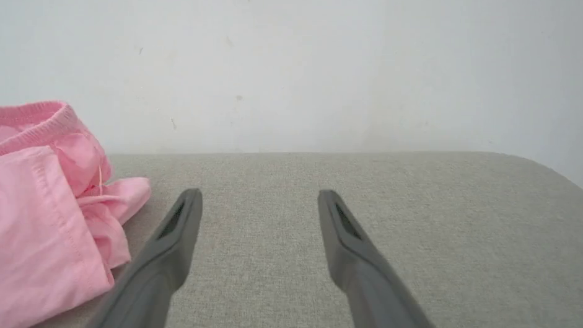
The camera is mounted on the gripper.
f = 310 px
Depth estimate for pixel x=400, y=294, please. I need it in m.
0.069m from the camera.
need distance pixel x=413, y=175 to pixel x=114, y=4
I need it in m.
Just about 0.488m.
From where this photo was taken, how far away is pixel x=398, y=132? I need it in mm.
Pixel x=398, y=132 sits about 557mm away.
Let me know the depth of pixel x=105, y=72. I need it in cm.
Roughly 48.7cm from the viewpoint.
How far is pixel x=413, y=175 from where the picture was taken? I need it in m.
It's 0.380m away.
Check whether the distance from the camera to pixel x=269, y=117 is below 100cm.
yes
